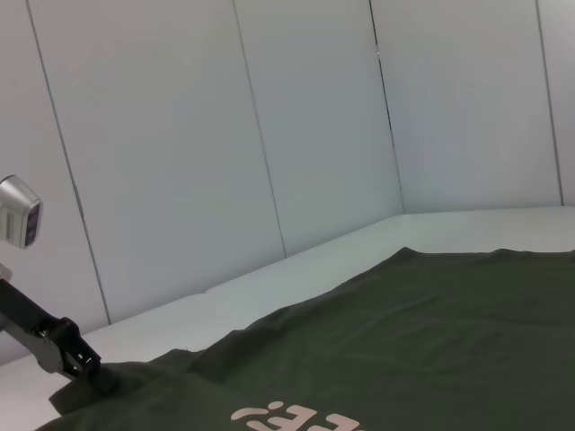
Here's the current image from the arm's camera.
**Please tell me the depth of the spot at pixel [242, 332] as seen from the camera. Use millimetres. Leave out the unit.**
626

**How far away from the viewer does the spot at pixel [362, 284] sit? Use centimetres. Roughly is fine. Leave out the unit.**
77

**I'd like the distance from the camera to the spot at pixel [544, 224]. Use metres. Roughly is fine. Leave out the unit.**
0.93

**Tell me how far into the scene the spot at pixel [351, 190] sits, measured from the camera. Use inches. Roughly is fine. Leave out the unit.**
49

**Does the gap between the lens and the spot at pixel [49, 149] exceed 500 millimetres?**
yes

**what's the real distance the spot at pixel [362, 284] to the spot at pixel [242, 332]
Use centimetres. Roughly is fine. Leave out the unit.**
22

